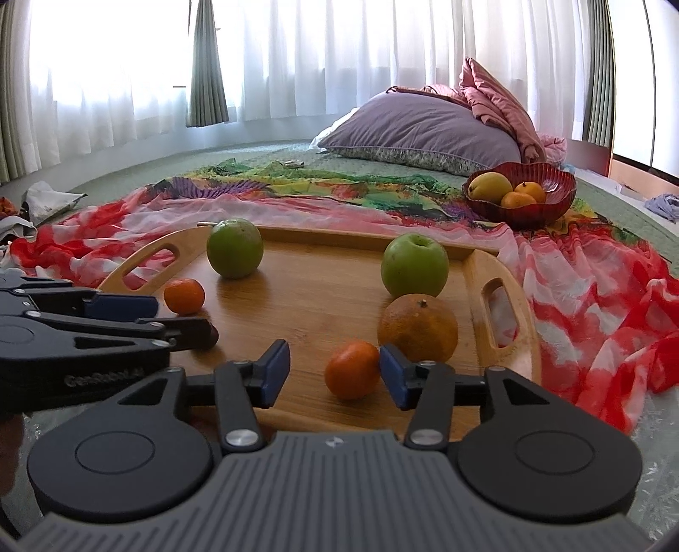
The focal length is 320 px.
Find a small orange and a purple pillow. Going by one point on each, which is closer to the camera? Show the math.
Small orange: pixel (352, 370), depth ≈ 16.4 cm
Purple pillow: pixel (418, 131), depth ≈ 85.7 cm
Compare the depths: 16.4 < 85.7
Closer to the camera: small orange
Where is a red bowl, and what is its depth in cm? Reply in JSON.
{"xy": [559, 184], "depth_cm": 44.2}
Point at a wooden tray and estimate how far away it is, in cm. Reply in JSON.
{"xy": [317, 292], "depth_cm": 27.6}
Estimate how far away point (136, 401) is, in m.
0.068
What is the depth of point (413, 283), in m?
0.234
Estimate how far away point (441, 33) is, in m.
1.182
